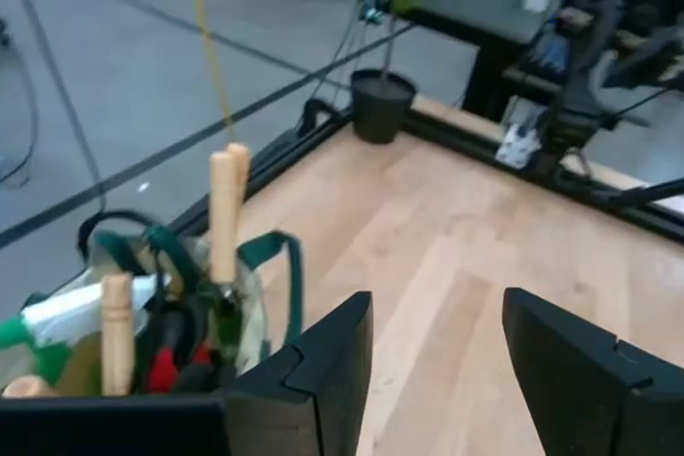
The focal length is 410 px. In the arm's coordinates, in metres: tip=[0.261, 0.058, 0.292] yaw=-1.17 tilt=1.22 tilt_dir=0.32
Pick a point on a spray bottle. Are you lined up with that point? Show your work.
Spray bottle: pixel (52, 312)
Going straight down, the gripper lands: below the image
Offset right in the image ≈ -0.180 m
Offset up in the image ≈ 0.074 m
Image right, in the arm's axes = (cos(yaw), sin(yaw)) = (cos(-1.17), sin(-1.17)) = (0.390, -0.921)
Image up, in the arm's axes = (-sin(yaw), cos(yaw)) = (0.921, 0.390)
Move = offset right × image right + offset up × image up = -0.180 × (0.390, -0.921) + 0.074 × (0.921, 0.390) = (-0.002, 0.195) m
New position = tip + move = (0.261, 0.058) + (-0.002, 0.195) = (0.259, 0.253) m
Distance to move = √((-0.002)² + 0.195²) = 0.195 m
Lined up (within 0.02 m)? 0.195 ≥ 0.02, so no
